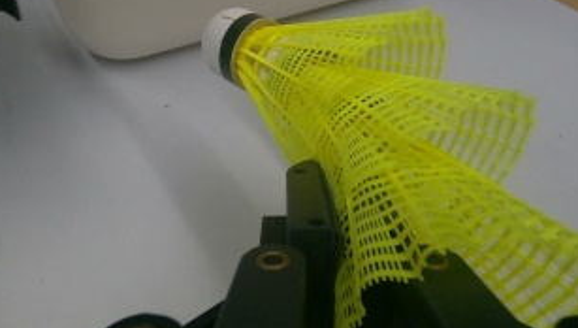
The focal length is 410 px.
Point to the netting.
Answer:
(424, 168)

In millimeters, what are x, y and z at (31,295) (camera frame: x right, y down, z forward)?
(-96, 49, 152)

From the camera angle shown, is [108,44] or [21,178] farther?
[108,44]

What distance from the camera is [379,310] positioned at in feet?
0.230

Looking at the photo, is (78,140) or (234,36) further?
(78,140)

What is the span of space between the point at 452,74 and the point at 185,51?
6.36 inches

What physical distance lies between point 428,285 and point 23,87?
23.9cm

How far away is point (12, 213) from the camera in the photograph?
173 millimetres

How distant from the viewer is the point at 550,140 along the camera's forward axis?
8.32 inches

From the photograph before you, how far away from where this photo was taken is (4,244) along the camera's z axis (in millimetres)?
165

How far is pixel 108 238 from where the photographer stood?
168mm

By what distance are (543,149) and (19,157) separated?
0.845 ft

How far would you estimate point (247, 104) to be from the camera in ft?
0.723

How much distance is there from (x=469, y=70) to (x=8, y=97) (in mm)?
261

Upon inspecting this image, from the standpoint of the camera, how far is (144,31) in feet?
0.731

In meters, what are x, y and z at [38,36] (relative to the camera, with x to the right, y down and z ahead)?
(-0.154, -0.078, 0.253)

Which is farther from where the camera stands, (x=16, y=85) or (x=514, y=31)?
(x=514, y=31)

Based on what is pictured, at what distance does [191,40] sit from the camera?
0.793ft
